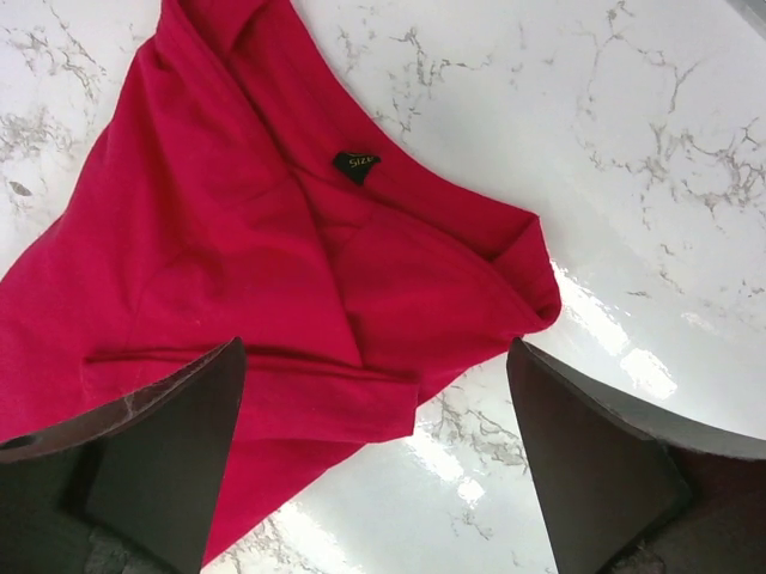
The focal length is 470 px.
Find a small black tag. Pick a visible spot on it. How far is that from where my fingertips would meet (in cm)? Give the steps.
Where the fingertips would meet: pixel (374, 353), depth ≈ 14.9 cm
Small black tag: pixel (356, 166), depth ≈ 20.4 cm
Ahead = object depth - fingertip depth = 20.4 - 14.9 = 5.5 cm
Right of the fingertips ≈ -0.9 cm
Down from the fingertips ≈ -7.4 cm
Straight-line distance = sqrt(ahead^2 + right^2 + down^2) = sqrt(5.5^2 + (-0.9)^2 + (-7.4)^2) = 9.3 cm
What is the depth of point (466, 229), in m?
0.204
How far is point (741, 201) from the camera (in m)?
0.188
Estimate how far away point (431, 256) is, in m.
0.201
